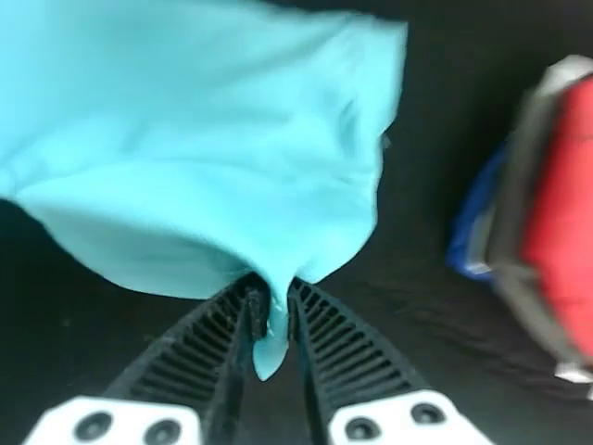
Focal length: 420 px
How far off is the spot at pixel 452,49 from whoever took this picture? The distance from the camera to the spot at pixel 452,49 comes out to 27.9 centimeters.
Between the spot at pixel 511,320 and the spot at pixel 33,419, which is nearer the lens? For the spot at pixel 33,419 versus the spot at pixel 511,320, closer to the camera is the spot at pixel 33,419.
For this photo, is the spot at pixel 407,157 or the spot at pixel 508,264 closer to the camera? Checking the spot at pixel 407,157 against the spot at pixel 508,264, the one with less depth is the spot at pixel 508,264.
10 centimeters — is the spot at pixel 219,92 closer than that to the camera? (yes/no) No.
Can you estimate how far the spot at pixel 219,92 is from the spot at pixel 31,285? The distance of the spot at pixel 31,285 from the spot at pixel 219,92 is about 14.9 centimeters.
Camera-to-spot at pixel 31,285 range? The distance from the camera to the spot at pixel 31,285 comes out to 23.2 centimeters.
